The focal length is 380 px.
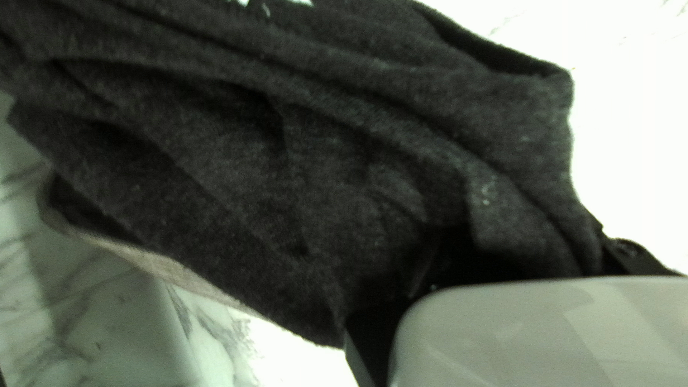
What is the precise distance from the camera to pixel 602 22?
0.399 m

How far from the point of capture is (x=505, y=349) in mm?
69

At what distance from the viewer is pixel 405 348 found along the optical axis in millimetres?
74

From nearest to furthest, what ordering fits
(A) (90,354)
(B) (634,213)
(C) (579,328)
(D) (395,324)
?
(C) (579,328), (D) (395,324), (A) (90,354), (B) (634,213)

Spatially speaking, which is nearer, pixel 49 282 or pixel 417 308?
pixel 417 308

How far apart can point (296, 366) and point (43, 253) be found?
9.88 inches

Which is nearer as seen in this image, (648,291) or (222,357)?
(648,291)

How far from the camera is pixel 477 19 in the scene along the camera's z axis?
0.395 metres

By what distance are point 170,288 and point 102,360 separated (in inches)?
3.31

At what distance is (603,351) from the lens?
0.068m

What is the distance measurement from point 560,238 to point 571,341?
0.038 metres

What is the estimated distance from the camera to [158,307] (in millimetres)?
355

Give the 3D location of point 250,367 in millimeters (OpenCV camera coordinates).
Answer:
(-85, 146, 352)

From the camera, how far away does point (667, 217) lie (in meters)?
0.378

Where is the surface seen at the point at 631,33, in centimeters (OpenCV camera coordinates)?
(29.3, -17.5, 39.9)

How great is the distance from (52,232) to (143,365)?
14.6cm

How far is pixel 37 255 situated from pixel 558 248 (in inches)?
16.54

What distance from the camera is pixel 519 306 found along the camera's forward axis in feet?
0.252

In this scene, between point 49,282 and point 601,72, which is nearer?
point 49,282

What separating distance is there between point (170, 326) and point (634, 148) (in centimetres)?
47.4

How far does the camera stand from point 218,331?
355 mm

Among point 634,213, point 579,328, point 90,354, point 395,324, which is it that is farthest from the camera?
point 634,213

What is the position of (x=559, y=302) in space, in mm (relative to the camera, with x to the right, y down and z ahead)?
(42, 19, 77)
